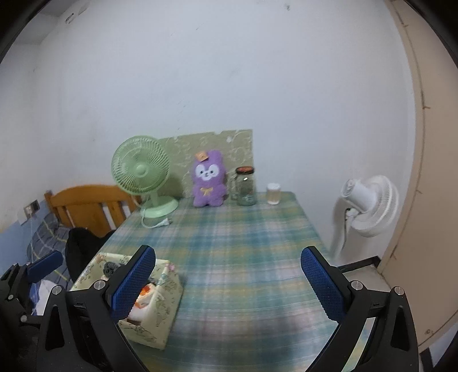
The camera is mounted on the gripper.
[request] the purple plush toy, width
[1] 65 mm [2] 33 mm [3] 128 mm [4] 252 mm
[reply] 3
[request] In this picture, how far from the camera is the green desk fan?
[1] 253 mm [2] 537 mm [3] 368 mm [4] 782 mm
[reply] 2
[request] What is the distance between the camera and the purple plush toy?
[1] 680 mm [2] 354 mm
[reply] 1
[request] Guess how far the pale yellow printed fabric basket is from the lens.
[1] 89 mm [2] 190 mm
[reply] 2
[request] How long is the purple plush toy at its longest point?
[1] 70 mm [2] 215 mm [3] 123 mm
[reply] 2
